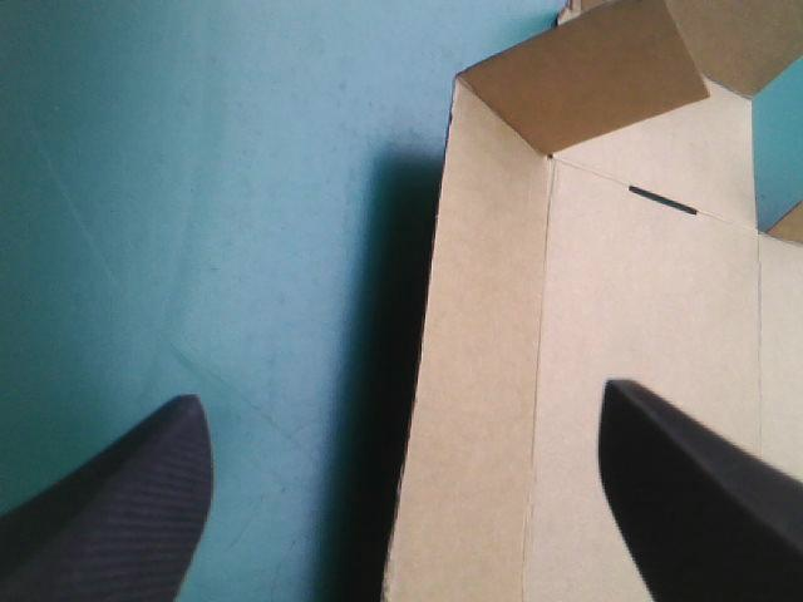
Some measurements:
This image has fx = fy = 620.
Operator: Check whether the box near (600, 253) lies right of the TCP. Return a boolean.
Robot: True
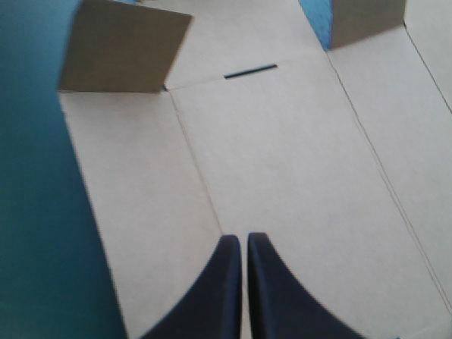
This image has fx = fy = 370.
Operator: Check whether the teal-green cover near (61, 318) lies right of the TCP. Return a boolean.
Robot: False
